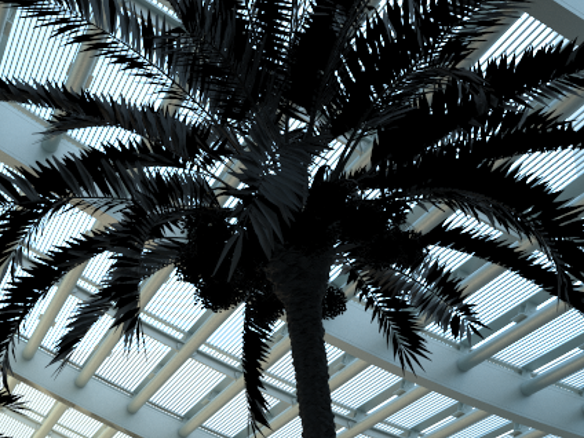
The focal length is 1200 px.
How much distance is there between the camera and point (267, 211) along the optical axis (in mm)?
6675

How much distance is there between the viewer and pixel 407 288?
10.1 metres

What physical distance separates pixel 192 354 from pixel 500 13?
10431mm

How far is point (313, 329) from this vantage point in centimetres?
836

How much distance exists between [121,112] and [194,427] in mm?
12101

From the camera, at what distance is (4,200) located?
7.93m

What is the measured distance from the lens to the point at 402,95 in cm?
776

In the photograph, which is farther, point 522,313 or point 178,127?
point 522,313

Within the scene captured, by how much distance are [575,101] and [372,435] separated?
334 inches

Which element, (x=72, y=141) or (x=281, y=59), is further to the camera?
(x=72, y=141)

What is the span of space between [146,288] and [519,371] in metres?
5.04

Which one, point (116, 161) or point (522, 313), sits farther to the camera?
point (522, 313)

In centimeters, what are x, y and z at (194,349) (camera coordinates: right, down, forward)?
(-137, 180, 1713)

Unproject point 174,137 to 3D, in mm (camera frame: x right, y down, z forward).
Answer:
(-778, -517, 8284)

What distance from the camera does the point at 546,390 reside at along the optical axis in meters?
15.8

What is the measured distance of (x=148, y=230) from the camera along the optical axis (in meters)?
7.37

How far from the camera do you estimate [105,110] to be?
8.13m

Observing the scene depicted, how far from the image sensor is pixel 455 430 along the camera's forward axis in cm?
1712

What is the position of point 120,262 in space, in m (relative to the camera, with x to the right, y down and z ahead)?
(-0.96, 0.24, 6.89)

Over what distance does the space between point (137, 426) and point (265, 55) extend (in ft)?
42.4

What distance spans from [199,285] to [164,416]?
474 inches
